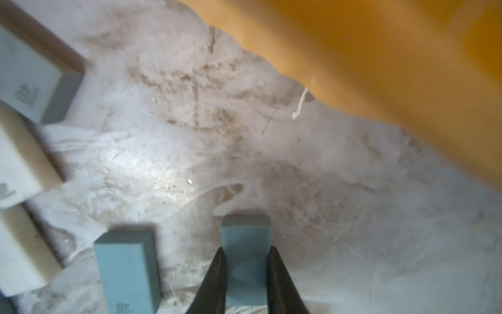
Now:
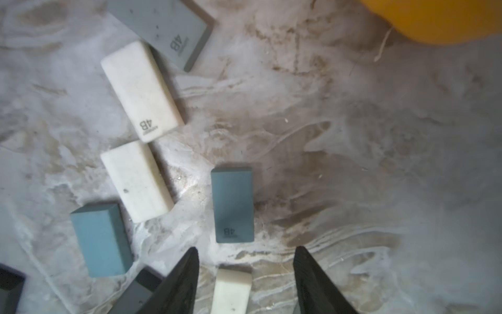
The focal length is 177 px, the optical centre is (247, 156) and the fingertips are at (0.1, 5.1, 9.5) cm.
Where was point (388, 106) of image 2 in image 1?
[311, 169]
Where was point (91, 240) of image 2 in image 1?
out of view
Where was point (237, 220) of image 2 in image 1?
[131, 295]
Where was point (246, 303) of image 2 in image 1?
out of view
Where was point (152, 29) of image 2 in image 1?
out of view
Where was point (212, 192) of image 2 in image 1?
[97, 264]
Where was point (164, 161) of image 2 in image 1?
[44, 221]
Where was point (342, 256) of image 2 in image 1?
out of view
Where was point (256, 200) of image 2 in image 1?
[162, 266]
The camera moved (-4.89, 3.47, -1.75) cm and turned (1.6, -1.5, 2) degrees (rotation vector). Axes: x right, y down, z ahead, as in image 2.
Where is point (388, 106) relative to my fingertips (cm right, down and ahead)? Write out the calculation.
Match in image 1: (311, 169)
Lens distortion: small
Without the rotation = (311, 169) rotated by (-1.6, 1.5, -2) degrees = (317, 172)
Parallax in x = 317 − 388 = -71 px
Pixels from centre = 317 − 247 = 70 px
Depth = (focal length × move right − pixels from centre × move ahead) ÷ parallax = (177 × (-4.89) − 70 × (-1.75)) ÷ (-71) = (-865.53 − (-122.5)) ÷ (-71) = -743.03 ÷ (-71) = 10.5 cm
Right of the camera ≈ 8.4 cm
Down from the camera ≈ -2.8 cm
Offset = (right, down, depth) − fingertips = (8.4, -2.8, 10.5) − (0.1, 5.1, 9.5) = (8.3, -7.9, 1.0) cm
If I closed now, would that point be between the fingertips? no
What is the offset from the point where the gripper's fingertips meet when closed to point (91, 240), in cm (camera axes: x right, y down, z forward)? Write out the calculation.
Match in image 1: out of view, so can't triangulate
Depth by eye ≈ 11.1 cm
Right of the camera ≈ -9.8 cm
Down from the camera ≈ 4.9 cm
Offset = (right, down, depth) − fingertips = (-9.8, 4.9, 11.1) − (0.1, 5.1, 9.5) = (-9.9, -0.2, 1.6) cm
If I closed now, would that point be between the fingertips? no
